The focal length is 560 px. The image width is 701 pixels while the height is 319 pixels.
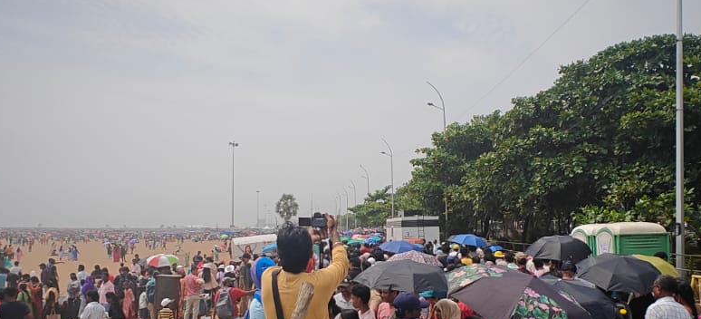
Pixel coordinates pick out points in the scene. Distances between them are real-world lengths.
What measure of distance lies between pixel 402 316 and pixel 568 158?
60.6ft

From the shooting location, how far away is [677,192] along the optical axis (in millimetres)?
12070

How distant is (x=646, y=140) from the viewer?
19.5m

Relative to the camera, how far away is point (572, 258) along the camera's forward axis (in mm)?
9674

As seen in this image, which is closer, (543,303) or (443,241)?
(543,303)

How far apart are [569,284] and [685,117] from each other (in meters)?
16.8

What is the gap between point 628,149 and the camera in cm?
1971

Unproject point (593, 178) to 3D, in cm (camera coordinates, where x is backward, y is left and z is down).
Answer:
(-2062, -916, 79)

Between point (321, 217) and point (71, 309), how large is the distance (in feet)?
48.6

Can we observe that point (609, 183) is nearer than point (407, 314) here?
No

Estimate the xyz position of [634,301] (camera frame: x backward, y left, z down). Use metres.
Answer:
(-6.70, -3.57, 1.79)

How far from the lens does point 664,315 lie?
14.6 feet

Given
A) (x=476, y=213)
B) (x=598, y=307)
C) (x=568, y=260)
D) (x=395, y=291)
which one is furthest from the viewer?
(x=476, y=213)

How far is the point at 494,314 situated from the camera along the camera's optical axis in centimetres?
416

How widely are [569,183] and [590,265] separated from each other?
15186 mm

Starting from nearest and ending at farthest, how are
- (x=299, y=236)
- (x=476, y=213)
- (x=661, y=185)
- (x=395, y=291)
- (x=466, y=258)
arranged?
1. (x=299, y=236)
2. (x=395, y=291)
3. (x=466, y=258)
4. (x=661, y=185)
5. (x=476, y=213)

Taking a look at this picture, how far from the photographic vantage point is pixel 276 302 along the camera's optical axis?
11.3ft

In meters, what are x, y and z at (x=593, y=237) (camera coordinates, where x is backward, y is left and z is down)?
(-14.41, -6.48, 2.11)

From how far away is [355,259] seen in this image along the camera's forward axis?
15763 mm

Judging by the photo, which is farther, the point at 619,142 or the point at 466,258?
the point at 619,142

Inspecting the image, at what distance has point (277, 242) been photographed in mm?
3378

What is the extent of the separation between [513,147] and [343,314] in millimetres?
21032

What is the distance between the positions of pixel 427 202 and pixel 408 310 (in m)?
33.6
